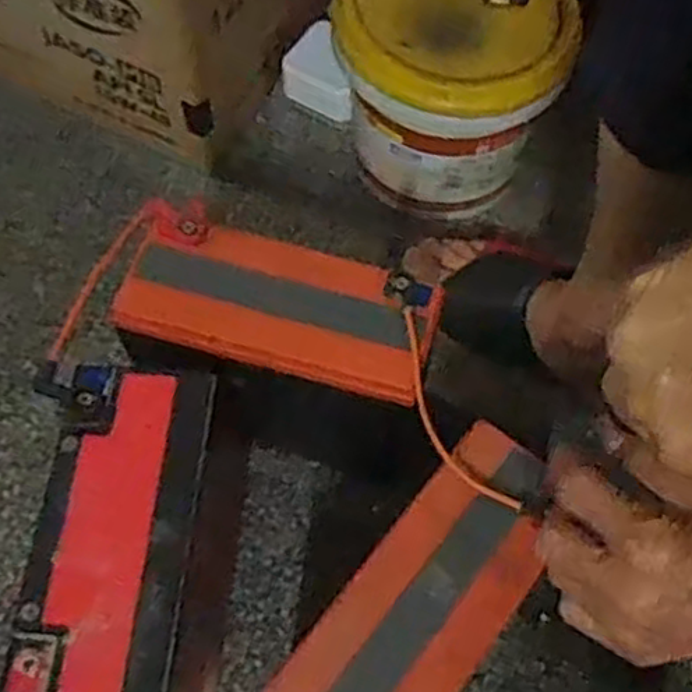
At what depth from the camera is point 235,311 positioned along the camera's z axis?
20.23 inches

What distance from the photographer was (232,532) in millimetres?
625

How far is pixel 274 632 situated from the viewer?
1.961 feet

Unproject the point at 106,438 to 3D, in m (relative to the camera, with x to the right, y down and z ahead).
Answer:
(-0.125, 0.049, 0.482)

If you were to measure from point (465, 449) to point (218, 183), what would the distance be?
381 millimetres

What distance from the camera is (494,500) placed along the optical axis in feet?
1.498

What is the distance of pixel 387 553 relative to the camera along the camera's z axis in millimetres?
455

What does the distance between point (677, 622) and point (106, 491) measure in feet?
0.938

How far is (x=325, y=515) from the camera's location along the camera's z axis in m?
0.639

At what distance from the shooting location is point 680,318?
237 millimetres

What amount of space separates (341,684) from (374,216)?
41.3 centimetres

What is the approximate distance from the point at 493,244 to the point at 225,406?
241mm

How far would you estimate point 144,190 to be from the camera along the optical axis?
746 mm

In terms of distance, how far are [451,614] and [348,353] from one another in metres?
0.154

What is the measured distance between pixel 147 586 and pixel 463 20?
1.419 feet

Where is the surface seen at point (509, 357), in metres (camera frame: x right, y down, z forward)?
(0.129, 0.009, 0.671)

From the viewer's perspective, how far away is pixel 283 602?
1.998ft

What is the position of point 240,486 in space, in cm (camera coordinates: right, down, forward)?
(-7.2, 10.0, 63.7)
